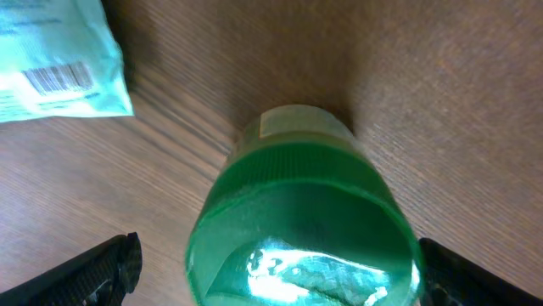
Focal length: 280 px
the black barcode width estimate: 0.011m
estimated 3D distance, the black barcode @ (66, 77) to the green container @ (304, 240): 0.123m
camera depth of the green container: 0.076m
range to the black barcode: 0.121m
